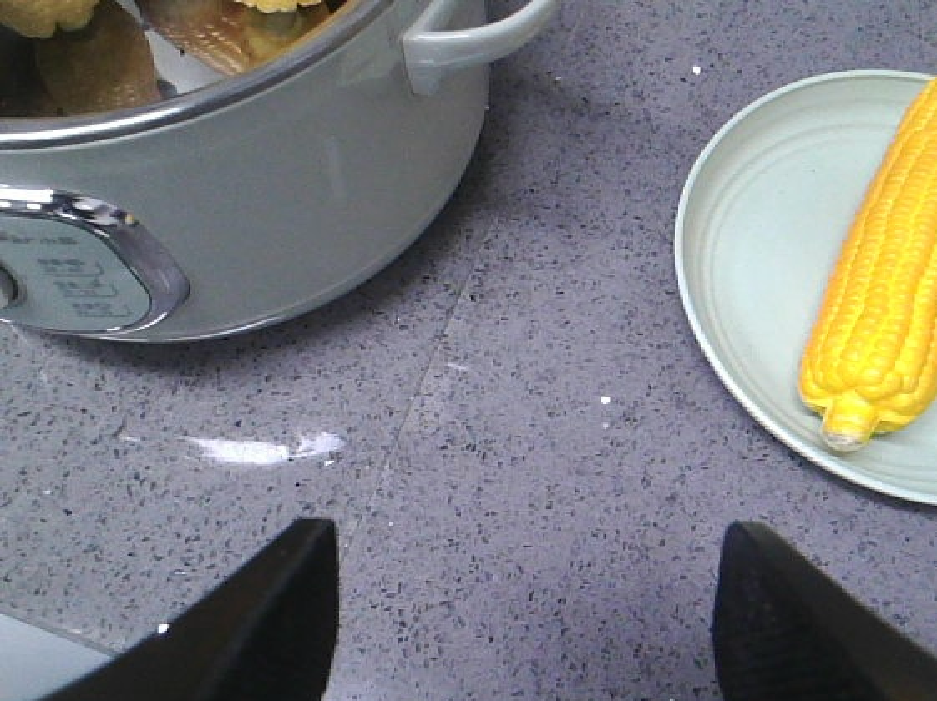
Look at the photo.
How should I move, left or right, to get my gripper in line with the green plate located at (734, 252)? right
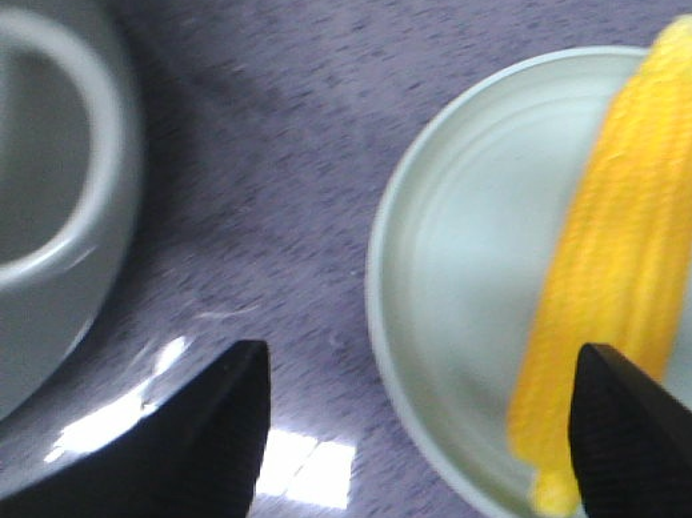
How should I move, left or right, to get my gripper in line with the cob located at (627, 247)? right
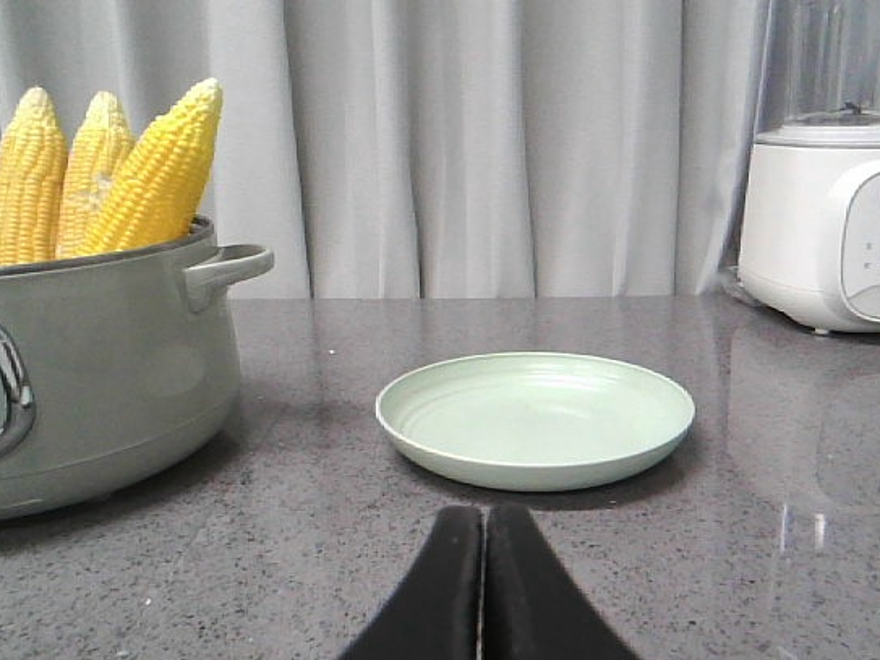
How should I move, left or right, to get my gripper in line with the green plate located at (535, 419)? right
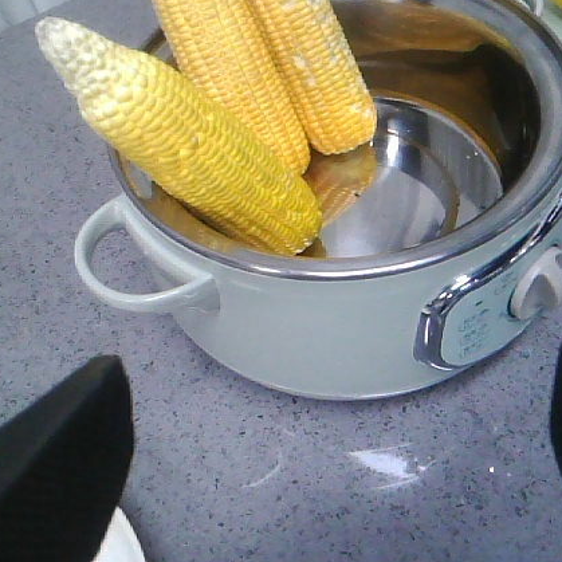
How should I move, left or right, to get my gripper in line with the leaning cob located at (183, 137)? left
